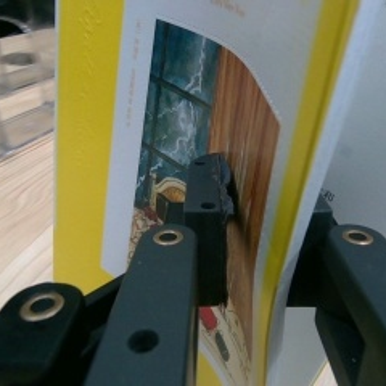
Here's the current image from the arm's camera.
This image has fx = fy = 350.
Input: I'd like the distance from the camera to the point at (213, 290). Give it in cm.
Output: 8.8 cm
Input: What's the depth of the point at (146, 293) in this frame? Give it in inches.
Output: 2.4 in
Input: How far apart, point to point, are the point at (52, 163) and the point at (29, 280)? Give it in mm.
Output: 119 mm
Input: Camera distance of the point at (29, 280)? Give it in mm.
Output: 213 mm
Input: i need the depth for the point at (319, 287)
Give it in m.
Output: 0.082 m
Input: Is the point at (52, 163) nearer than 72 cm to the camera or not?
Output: yep
